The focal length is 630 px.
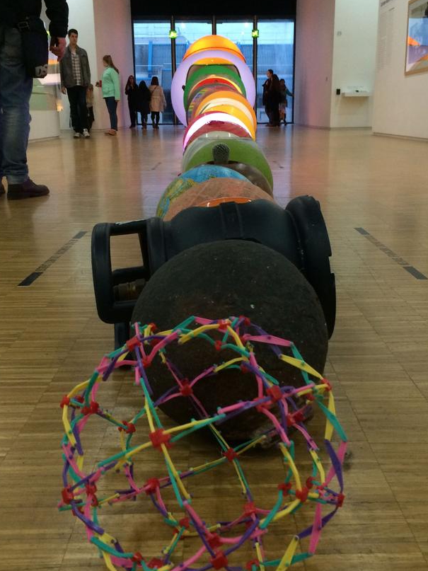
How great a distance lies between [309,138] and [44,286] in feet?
27.8

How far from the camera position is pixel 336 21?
13734mm

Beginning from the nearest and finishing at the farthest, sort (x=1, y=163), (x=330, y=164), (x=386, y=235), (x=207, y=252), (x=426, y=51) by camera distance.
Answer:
(x=207, y=252)
(x=386, y=235)
(x=1, y=163)
(x=330, y=164)
(x=426, y=51)

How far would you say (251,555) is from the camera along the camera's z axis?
819 millimetres

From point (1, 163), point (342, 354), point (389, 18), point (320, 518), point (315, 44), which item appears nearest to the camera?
point (320, 518)

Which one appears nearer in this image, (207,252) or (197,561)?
(197,561)

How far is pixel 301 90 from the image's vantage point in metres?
18.2

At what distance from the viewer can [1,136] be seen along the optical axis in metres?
3.73

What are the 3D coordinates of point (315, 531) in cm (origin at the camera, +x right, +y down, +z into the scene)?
(12, 28, 71)

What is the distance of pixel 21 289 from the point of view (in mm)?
2030

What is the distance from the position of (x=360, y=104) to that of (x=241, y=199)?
1368 cm

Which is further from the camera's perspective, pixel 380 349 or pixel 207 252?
pixel 380 349

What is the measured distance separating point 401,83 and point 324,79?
508 centimetres

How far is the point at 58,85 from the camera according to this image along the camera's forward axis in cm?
1207

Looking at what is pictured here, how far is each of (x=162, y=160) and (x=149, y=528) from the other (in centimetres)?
546

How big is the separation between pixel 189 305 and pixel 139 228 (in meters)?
0.39

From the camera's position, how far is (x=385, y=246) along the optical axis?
2.50 metres

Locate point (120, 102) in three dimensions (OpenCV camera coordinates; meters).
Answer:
(-2.33, -4.58, 15.99)

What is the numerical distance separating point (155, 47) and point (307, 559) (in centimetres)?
1942

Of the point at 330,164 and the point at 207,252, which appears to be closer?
the point at 207,252

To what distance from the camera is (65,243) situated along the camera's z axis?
2.63m

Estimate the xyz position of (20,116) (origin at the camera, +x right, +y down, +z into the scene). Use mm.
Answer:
(-1114, -975, 3703)

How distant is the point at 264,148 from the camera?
24.9ft
